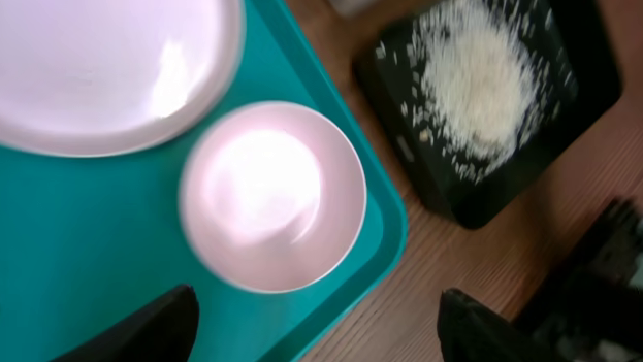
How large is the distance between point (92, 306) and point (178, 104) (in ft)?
0.469

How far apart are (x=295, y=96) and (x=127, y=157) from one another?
0.127 meters

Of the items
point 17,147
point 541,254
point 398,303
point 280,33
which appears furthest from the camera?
point 541,254

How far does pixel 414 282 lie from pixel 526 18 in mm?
305

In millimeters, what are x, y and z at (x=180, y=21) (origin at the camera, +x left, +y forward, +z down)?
(95, 224, -108)

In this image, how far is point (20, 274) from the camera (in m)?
0.199

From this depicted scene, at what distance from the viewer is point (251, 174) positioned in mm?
230

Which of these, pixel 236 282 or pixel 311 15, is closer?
pixel 236 282

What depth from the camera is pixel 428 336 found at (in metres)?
0.324

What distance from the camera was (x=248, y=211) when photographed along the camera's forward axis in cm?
23.4

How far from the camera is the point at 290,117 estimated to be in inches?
8.65

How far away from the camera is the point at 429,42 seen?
311 mm

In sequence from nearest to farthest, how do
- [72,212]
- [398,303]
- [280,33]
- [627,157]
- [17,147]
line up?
[17,147], [72,212], [280,33], [398,303], [627,157]

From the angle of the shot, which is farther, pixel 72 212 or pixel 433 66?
pixel 433 66

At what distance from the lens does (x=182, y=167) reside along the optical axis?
0.762ft

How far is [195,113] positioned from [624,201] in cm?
52.1

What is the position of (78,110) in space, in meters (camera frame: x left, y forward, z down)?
(0.149, 0.204, -0.043)

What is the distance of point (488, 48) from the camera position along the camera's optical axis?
13.38 inches

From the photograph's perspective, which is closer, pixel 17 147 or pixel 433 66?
pixel 17 147

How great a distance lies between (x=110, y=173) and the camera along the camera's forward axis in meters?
0.216

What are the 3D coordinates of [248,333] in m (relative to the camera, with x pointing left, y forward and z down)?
(0.056, 0.252, 0.116)

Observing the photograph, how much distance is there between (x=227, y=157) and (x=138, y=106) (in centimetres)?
6.7

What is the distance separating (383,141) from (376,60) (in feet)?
0.241
